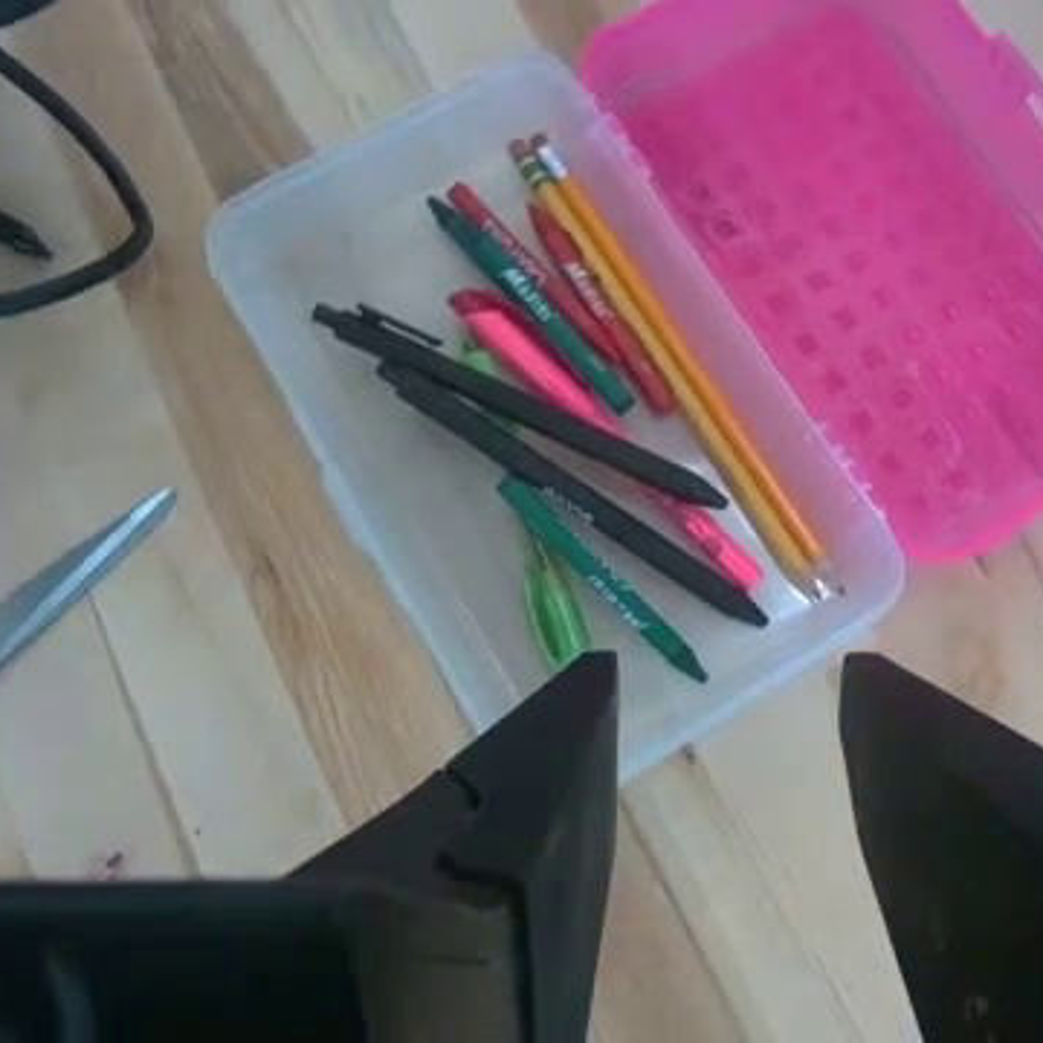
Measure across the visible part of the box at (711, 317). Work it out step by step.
Real span: about 20.5 cm
Edges: (548, 59), (892, 602)
Apparent span = sqrt((892 - 548)^2 + (602 - 59)^2) = 643 px
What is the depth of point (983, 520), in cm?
30.5
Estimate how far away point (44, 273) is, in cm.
32.2
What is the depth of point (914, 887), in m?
0.085
